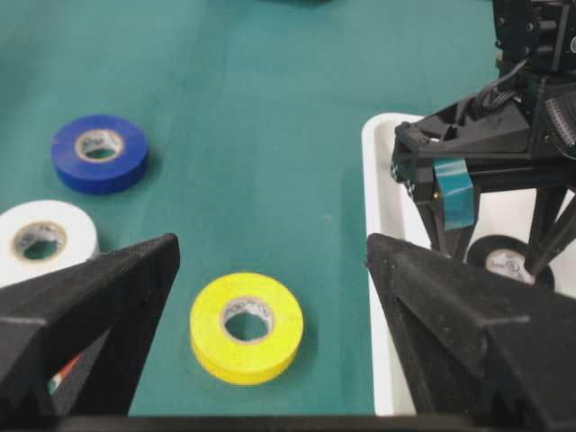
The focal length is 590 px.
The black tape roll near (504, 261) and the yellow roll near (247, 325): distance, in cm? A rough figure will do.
Best guess: 20 cm.
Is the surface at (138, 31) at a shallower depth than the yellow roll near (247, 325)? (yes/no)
no
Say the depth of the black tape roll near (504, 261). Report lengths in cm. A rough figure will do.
The camera is 44 cm from the black tape roll near (504, 261).
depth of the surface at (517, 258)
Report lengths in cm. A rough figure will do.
The surface at (517, 258) sits about 44 cm away.
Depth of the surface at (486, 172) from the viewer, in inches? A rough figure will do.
Roughly 12 in from the viewpoint.
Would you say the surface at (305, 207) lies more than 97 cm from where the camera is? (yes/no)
no
